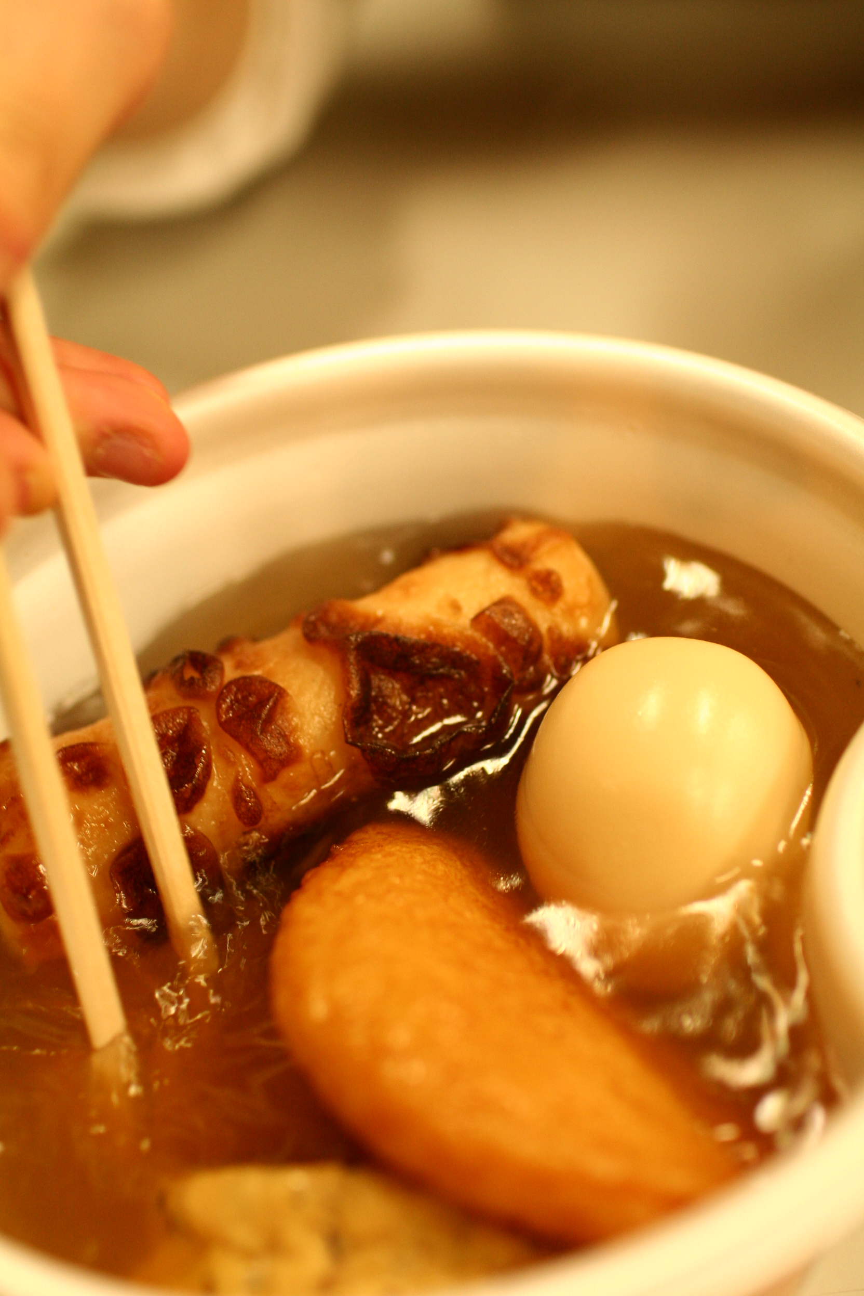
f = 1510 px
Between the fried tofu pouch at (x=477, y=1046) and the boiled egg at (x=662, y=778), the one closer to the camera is the fried tofu pouch.
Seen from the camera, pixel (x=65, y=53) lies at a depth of 23.7 centimetres.
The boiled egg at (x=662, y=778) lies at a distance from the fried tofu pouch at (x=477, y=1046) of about 6.3 centimetres.
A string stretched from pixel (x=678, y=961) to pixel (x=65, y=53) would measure 17.5 centimetres.
